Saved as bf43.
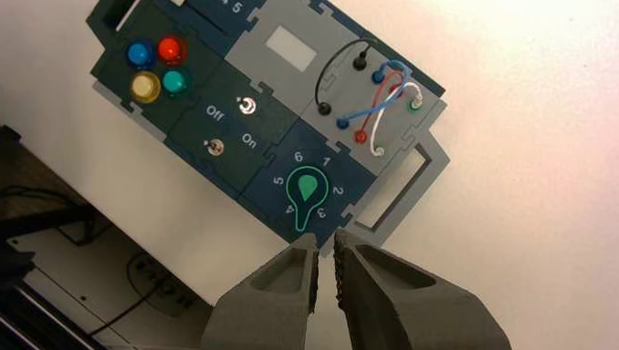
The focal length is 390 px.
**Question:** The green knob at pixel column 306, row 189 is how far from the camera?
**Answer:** 38.1 centimetres

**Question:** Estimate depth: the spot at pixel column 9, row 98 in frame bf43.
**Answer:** 51.7 centimetres

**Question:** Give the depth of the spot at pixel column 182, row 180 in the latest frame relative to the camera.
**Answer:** 50.1 centimetres

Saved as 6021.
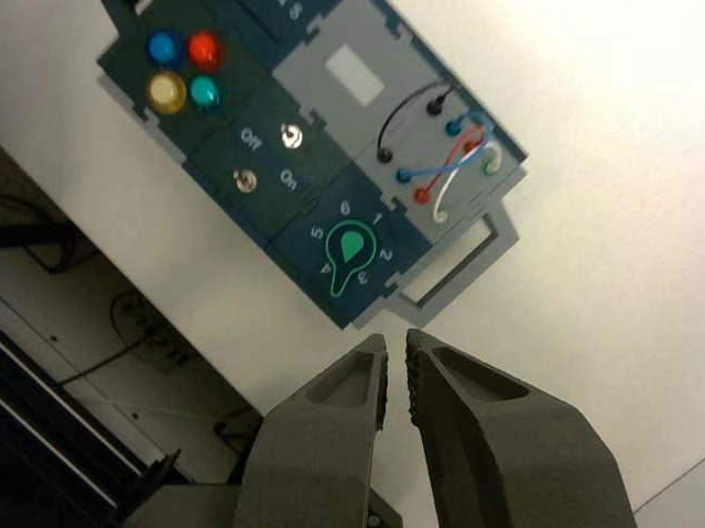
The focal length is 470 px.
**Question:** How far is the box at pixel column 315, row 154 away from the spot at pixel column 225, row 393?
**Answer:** 55.3 centimetres

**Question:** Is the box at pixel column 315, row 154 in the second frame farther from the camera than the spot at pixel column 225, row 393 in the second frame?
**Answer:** Nope

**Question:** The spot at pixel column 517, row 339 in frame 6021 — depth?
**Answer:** 49.7 centimetres

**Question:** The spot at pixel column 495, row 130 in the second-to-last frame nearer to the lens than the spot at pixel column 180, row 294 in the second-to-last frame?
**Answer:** Yep

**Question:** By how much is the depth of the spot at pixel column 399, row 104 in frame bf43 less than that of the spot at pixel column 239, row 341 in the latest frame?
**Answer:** 12.5 centimetres

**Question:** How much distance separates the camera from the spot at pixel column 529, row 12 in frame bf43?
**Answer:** 45.9 centimetres

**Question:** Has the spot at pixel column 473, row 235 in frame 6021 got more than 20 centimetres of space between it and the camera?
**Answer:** Yep

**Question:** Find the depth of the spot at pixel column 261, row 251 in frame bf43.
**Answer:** 49.6 centimetres

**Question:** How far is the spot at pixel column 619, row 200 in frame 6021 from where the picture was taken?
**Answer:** 47.2 centimetres

